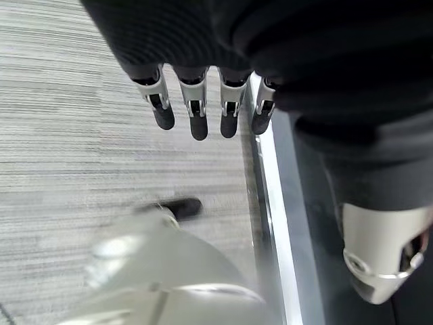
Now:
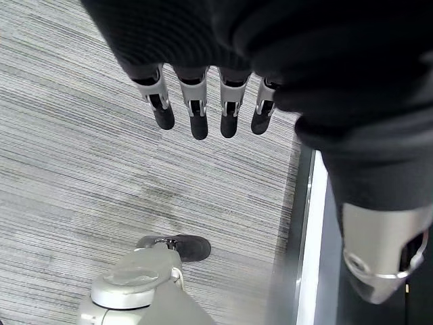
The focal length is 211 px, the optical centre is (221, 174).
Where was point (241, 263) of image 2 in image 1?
[210, 186]
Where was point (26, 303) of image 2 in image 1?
[28, 283]
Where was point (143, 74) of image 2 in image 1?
on the gripper
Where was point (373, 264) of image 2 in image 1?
on the gripper
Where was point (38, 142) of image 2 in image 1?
out of view
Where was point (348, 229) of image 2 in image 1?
on the gripper
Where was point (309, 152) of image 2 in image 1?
hidden
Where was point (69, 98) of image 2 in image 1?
out of view
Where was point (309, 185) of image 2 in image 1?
hidden
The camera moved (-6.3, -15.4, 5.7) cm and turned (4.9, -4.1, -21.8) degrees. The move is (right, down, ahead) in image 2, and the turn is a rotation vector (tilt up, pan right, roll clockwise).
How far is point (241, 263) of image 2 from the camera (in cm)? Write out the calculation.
In image 1: (210, 186)
Lens distortion: small
Corrected for the turn = (210, 186) rotated by (-4.9, 4.1, 21.8) degrees = (218, 202)
Disparity in y = 202 - 263 = -61 px
Pixels from centre = 202 - 174 = 28 px
Depth = (focal length * move down - pixels from centre * move ahead) / disparity = (211 * (-15.4) - 28 * 5.7) / (-61) = (-3249.4 - 159.6) / (-61) = -3409 / (-61) = 55.9 cm
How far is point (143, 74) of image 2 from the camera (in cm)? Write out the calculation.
In image 1: it moves with the camera, so can't triangulate
Depth by eye ~ 10.4 cm
